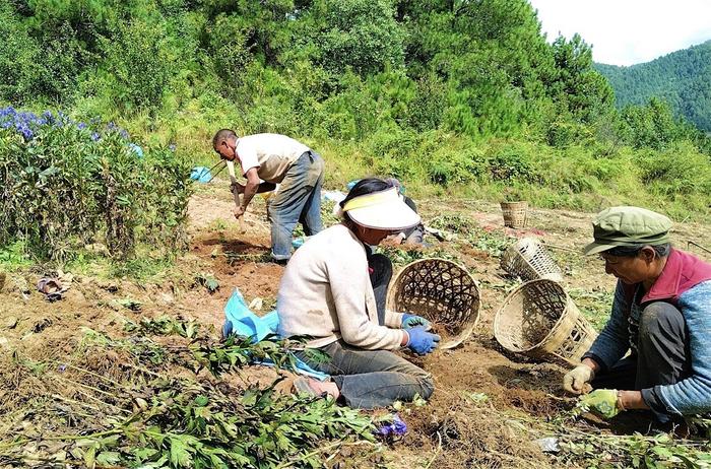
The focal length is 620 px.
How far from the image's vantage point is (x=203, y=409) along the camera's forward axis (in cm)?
198

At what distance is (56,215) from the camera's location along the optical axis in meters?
4.23

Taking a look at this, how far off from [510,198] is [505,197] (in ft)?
0.35

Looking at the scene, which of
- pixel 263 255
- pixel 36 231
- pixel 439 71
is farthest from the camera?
pixel 439 71

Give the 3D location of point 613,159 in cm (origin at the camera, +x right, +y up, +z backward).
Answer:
(657, 190, -1584)

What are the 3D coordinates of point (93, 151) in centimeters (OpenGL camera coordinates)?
(-184, 58, -438)

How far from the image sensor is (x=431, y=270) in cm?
416

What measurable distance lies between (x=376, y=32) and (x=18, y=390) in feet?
66.2

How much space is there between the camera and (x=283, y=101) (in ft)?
47.8

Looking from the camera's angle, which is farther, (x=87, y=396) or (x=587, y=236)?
(x=587, y=236)

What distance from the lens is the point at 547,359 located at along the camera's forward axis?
12.0 ft

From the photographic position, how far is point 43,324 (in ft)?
10.5

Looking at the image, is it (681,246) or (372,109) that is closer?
(681,246)

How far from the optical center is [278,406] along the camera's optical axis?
2.24 meters

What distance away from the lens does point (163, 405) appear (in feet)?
6.70

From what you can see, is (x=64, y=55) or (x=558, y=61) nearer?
(x=64, y=55)

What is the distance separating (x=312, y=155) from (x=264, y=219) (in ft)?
6.41

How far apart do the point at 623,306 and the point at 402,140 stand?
1062cm

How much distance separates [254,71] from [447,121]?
18.1ft

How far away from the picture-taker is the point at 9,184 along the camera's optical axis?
4.18m

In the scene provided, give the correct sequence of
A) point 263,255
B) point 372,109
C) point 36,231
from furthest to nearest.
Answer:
point 372,109 > point 263,255 > point 36,231

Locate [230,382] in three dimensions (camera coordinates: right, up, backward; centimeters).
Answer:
(-59, -69, -291)

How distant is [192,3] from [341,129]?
36.8ft
